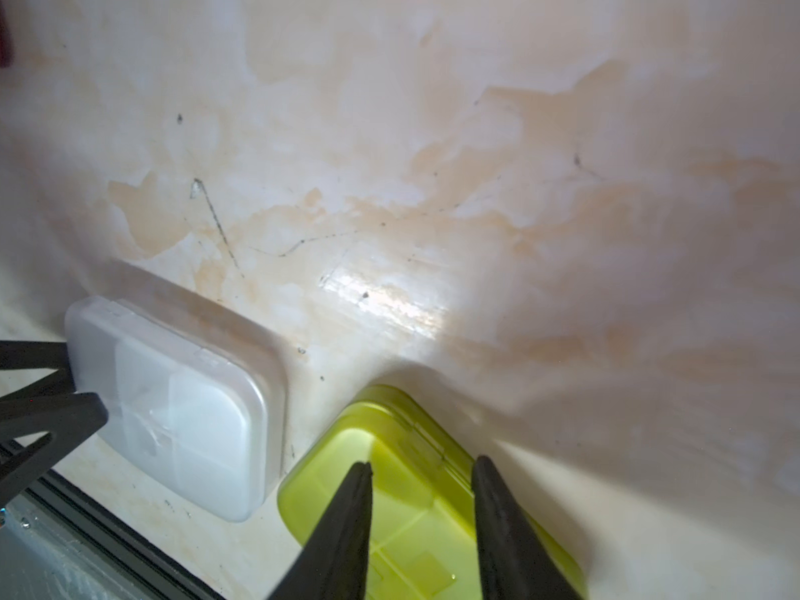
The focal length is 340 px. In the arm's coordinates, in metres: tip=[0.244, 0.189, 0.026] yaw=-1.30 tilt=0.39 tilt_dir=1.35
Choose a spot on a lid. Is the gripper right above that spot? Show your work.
Lid: at (194, 426)
Where the gripper would land: (427, 480)
Gap right in the picture: about -0.094 m
Gap up in the picture: about -0.007 m, ignoring height (the point only appears above the landing spot because of the viewpoint)
Picture right, in the arm's axes = (cos(yaw), sin(yaw)) = (cos(-1.30), sin(-1.30)) = (0.267, -0.964)
Picture up, in the arm's axes = (-sin(yaw), cos(yaw)) = (0.964, 0.267)
Move = gap right * picture right + gap up * picture up = -0.094 * (0.267, -0.964) + (-0.007) * (0.964, 0.267) = (-0.032, 0.089) m
New position = tip + move = (0.244, 0.189) + (-0.032, 0.089) = (0.212, 0.278) m
Distance to move = sqrt((-0.032)^2 + 0.089^2) = 0.095 m
Lined up (within 0.02 m)? 0.095 >= 0.02, so no
